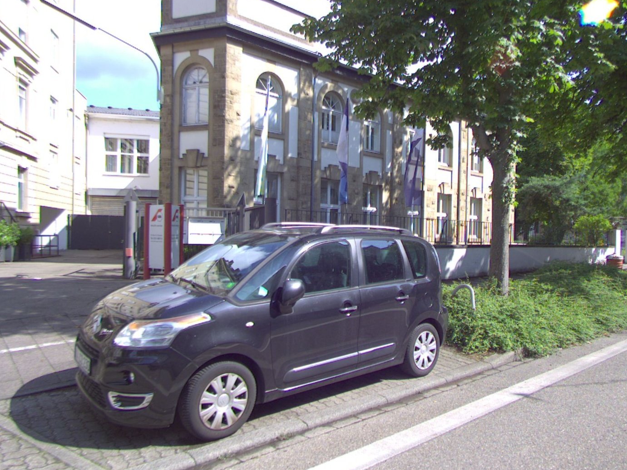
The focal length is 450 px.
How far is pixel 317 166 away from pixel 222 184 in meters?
4.32

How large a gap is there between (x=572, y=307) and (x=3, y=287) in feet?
36.4

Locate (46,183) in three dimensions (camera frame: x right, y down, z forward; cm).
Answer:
(-1402, -264, 2392)

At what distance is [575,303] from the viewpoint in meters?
7.67

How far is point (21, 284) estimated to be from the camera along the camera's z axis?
10150 millimetres

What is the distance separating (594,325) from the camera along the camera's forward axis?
7.74m

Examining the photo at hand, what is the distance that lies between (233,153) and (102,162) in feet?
63.6

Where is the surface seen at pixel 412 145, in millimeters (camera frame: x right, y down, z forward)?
(3047, -2658, 13908)

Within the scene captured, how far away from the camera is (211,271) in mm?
4843

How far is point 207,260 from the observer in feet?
16.0

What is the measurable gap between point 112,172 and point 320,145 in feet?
63.0

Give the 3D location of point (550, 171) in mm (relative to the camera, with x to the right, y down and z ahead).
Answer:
(18249, -4727, 34474)

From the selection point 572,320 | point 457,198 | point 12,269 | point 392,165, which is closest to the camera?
point 572,320

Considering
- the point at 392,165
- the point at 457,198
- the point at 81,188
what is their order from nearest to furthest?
the point at 392,165 < the point at 457,198 < the point at 81,188

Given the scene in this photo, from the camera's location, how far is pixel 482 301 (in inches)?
276

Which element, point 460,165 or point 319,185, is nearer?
point 319,185

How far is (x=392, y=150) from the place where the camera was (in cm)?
2080

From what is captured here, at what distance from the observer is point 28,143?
21.9 metres

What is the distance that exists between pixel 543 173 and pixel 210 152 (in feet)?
91.4

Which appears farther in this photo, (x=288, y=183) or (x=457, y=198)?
(x=457, y=198)

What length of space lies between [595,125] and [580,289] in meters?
13.3

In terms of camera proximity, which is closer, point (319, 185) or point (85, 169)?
point (319, 185)

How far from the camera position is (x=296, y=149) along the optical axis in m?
17.4
